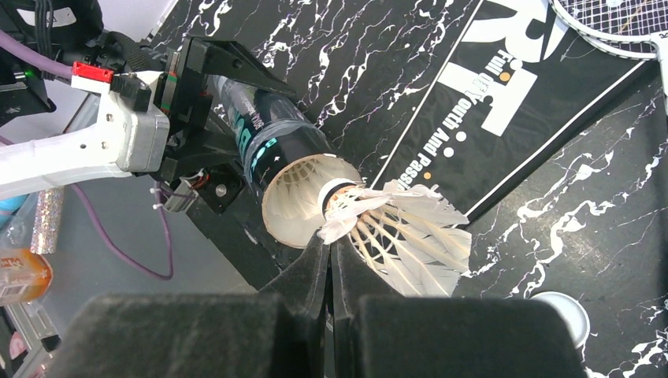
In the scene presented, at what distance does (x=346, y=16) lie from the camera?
0.499m

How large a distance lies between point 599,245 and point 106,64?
513 mm

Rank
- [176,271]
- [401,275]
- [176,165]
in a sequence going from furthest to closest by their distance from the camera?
1. [176,271]
2. [176,165]
3. [401,275]

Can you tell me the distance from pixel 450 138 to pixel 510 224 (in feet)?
0.416

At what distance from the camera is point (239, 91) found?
12.27 inches

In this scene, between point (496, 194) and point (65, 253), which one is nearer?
point (496, 194)

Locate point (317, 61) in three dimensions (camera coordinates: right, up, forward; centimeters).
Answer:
(-2.6, 19.6, 50.9)

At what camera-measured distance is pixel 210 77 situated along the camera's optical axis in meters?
0.330

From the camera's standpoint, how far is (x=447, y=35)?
44.8cm

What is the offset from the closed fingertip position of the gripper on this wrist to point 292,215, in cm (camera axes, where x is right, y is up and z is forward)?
(-2.3, 0.6, 5.2)

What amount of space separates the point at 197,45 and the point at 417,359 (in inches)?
10.63

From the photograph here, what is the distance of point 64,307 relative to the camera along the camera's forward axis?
25.73 inches

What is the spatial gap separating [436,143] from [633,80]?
21.5cm

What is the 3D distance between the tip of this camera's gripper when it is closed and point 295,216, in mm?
57

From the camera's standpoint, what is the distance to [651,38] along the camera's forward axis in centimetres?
35.0

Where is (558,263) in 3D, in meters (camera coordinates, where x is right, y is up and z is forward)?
(0.256, -0.081, 0.385)

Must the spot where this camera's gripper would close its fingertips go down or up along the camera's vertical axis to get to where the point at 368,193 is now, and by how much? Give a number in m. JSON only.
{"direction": "up", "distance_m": 0.020}

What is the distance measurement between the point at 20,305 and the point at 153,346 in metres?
0.942

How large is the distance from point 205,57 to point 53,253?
670 mm

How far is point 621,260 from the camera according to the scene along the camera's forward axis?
365 mm

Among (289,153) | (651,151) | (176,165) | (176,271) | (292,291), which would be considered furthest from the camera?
(176,271)

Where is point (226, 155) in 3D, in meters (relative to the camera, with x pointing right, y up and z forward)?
(-0.102, 0.035, 0.322)

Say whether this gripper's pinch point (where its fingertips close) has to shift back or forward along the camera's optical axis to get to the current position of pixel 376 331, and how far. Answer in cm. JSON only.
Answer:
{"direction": "back", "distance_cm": 11.7}

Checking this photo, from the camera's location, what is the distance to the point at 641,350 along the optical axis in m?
0.354

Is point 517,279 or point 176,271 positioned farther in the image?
point 176,271

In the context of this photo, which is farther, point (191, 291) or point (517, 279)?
point (191, 291)

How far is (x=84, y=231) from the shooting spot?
2.137 feet
